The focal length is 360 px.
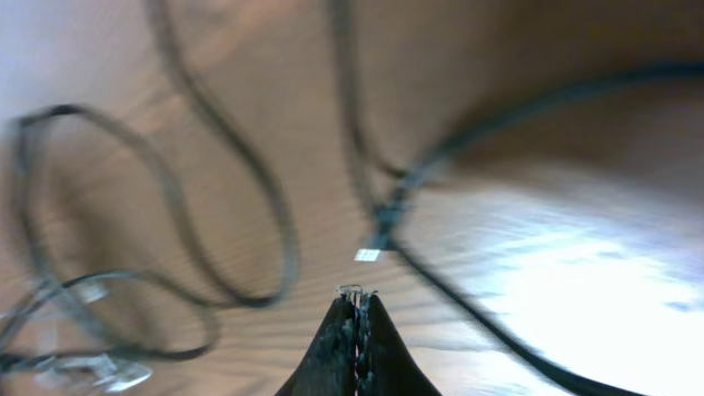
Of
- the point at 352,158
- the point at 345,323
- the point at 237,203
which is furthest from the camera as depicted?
the point at 237,203

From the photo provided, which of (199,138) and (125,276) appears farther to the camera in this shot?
(125,276)

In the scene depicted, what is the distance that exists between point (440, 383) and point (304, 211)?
0.103m

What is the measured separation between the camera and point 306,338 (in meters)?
0.206

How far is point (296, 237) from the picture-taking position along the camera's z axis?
0.193 metres

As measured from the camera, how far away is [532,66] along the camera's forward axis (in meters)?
0.117

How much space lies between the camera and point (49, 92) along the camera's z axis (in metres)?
0.323

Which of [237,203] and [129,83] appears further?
[129,83]

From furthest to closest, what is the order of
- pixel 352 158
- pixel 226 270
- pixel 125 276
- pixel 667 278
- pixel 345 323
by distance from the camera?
pixel 125 276 → pixel 226 270 → pixel 352 158 → pixel 667 278 → pixel 345 323

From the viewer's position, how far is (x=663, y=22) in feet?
0.322

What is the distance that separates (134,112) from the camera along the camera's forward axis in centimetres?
25.3

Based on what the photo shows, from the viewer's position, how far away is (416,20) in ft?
0.438

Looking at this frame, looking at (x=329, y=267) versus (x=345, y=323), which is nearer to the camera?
(x=345, y=323)

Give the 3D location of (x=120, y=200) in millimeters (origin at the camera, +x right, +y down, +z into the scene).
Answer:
(-191, 2, 293)

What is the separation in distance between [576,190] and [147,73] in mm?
251

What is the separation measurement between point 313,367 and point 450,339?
0.109 m

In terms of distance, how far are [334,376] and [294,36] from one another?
14.8cm

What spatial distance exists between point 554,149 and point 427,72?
5.2 cm

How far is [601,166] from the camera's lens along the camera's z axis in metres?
0.113

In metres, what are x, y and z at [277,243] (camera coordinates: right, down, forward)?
(-0.042, 0.025, 0.201)

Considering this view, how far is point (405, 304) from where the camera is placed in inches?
6.46

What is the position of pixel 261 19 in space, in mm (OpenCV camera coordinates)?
(-43, -86, 173)

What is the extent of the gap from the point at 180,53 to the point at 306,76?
97 millimetres
